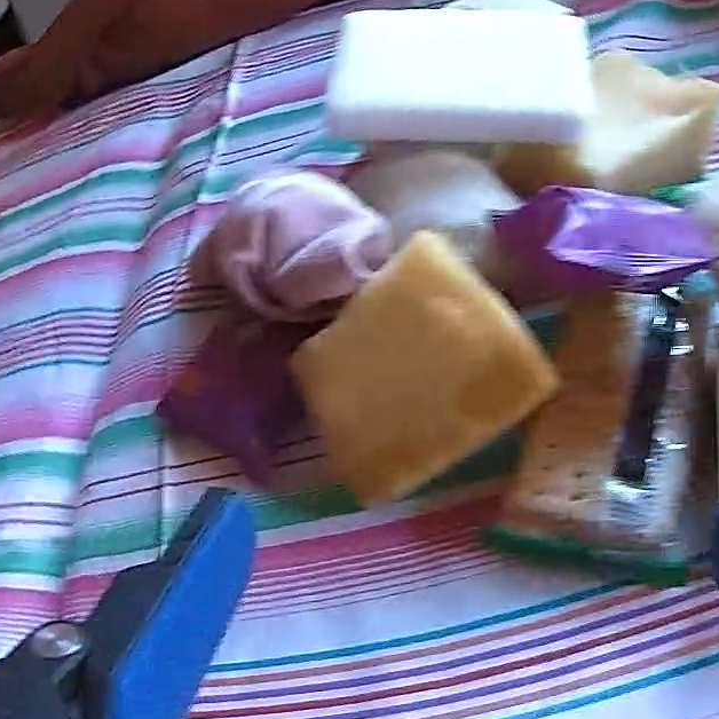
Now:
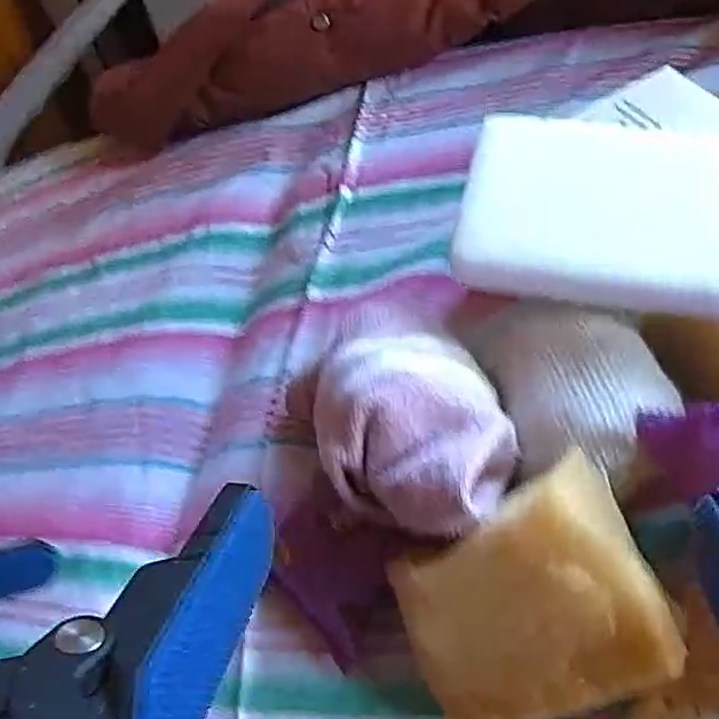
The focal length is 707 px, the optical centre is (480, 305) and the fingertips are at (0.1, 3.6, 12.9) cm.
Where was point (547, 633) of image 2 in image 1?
[432, 372]
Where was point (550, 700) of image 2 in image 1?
[445, 438]
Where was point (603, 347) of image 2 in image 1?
[458, 173]
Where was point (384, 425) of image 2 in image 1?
[280, 223]
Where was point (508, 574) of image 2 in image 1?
[392, 319]
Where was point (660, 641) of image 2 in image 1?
[533, 363]
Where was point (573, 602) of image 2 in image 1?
[448, 335]
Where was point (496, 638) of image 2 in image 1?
[389, 387]
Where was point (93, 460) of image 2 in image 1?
[10, 372]
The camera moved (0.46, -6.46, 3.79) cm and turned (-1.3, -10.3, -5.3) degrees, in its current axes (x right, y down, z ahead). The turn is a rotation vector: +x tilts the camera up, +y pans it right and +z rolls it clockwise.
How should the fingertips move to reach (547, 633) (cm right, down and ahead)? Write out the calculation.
Match in image 1: (432, 372)
Lens distortion: too large to triangulate
Depth by eye ≈ 15.4 cm
Right of the camera ≈ 1.6 cm
Down from the camera ≈ 7.8 cm
From the fingertips = (right, down, depth) - fingertips = (1.6, 7.8, 15.4) - (0.1, 3.6, 12.9) = (1.5, 4.2, 2.5) cm
Between the fingers? no
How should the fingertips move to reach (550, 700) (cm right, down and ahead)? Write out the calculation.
Match in image 1: (445, 438)
Lens distortion: too large to triangulate
Depth by eye ≈ 15.5 cm
Right of the camera ≈ 1.7 cm
Down from the camera ≈ 9.8 cm
From the fingertips = (right, down, depth) - fingertips = (1.7, 9.8, 15.5) - (0.1, 3.6, 12.9) = (1.6, 6.2, 2.6) cm
Between the fingers? no
